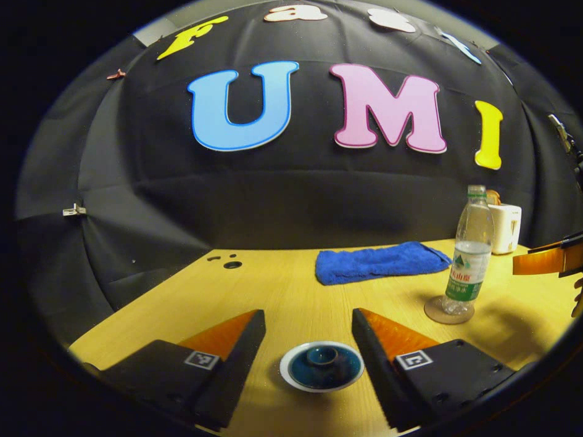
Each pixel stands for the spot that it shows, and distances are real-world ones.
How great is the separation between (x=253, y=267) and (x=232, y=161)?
0.333 m

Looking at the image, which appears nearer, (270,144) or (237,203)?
(270,144)

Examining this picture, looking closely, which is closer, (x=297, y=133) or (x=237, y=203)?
(x=297, y=133)

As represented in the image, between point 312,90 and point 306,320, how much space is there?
58.9 centimetres

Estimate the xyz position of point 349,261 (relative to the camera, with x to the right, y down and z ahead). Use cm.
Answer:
(13.4, 11.4, 43.3)

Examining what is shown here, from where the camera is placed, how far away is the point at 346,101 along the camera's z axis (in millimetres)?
416

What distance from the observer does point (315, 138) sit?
0.466 m

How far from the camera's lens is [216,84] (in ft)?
1.379

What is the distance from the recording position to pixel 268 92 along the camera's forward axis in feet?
1.401

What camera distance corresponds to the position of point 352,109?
16.64 inches

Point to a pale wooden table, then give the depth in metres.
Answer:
[291,293], 0.368 metres

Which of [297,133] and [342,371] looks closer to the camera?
[342,371]

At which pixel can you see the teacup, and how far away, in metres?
[321, 366], 0.130 metres

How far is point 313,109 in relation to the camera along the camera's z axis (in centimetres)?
43.9

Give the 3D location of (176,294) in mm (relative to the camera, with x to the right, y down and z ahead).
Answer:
(-257, 186, 352)

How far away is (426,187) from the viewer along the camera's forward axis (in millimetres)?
478

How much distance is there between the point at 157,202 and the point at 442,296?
0.831m

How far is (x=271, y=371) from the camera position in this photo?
0.162 m

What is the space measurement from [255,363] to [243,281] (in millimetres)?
260
